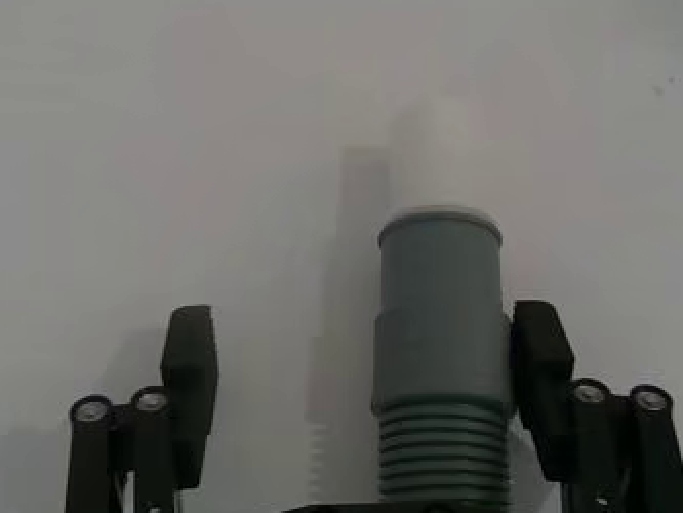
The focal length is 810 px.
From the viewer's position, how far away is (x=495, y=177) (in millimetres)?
185

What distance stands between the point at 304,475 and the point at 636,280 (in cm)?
8.4

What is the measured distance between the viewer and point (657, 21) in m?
0.212

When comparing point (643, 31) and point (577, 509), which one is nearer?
point (577, 509)

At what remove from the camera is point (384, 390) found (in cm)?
15.1

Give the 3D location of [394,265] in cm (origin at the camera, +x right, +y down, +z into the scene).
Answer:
(1.0, 0.2, 15.1)

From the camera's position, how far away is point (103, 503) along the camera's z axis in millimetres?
127

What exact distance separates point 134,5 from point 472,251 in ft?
0.399

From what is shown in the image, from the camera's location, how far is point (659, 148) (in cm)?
19.5

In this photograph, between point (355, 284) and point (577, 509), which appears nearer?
point (577, 509)

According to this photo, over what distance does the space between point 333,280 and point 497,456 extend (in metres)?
0.056

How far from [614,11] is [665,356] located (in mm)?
95

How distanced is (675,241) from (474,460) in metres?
0.077

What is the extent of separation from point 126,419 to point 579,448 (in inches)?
3.07

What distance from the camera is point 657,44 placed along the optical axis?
20.9 cm

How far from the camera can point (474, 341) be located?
153 mm

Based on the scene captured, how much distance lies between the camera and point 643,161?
19.2 cm

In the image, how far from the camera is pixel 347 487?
0.530 feet

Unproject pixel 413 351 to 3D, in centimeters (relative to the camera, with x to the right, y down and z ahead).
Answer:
(1.3, 1.8, 15.2)

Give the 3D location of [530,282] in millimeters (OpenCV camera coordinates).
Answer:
(41, 5, 175)

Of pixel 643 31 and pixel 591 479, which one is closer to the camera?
pixel 591 479
